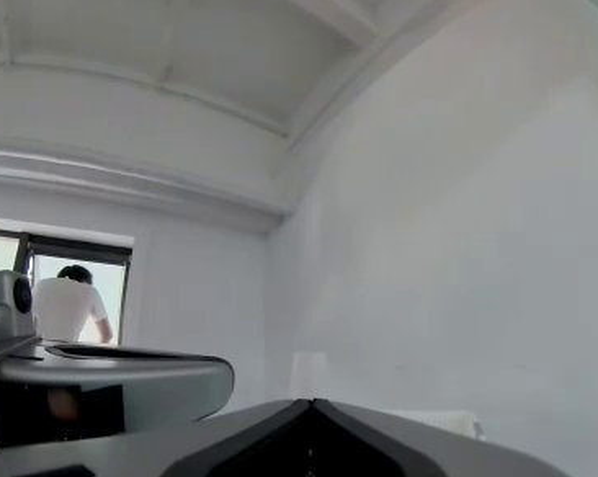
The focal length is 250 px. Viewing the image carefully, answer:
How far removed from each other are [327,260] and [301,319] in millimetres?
422

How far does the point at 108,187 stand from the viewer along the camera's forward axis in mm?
1466

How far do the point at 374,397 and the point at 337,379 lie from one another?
0.845ft

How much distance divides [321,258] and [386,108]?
90.5cm

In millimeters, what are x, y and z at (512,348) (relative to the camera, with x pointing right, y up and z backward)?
(618, -297, -518)

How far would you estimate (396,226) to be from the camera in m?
1.02

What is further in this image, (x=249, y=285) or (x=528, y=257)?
(x=249, y=285)

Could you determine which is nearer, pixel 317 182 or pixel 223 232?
pixel 317 182

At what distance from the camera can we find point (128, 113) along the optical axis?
183.0 centimetres

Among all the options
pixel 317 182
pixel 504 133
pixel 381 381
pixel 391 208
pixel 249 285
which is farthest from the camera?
pixel 249 285

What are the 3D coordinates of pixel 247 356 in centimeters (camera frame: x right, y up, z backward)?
(-42.1, -92.4, -178.8)

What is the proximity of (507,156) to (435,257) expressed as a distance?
0.43m

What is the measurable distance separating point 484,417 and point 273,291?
1593mm

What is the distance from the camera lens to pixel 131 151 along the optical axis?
5.763ft

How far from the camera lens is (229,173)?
2136 mm

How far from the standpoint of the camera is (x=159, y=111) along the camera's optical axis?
1.98 metres

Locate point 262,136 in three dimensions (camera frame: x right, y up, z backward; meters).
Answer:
(-0.374, 1.038, -2.476)

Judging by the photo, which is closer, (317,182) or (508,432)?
(508,432)

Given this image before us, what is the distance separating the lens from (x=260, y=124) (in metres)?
2.50

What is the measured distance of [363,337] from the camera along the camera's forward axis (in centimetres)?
102.8

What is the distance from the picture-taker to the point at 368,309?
3.419ft

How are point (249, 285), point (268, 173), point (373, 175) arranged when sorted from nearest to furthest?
point (373, 175), point (249, 285), point (268, 173)

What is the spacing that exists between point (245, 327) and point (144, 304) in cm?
78.2
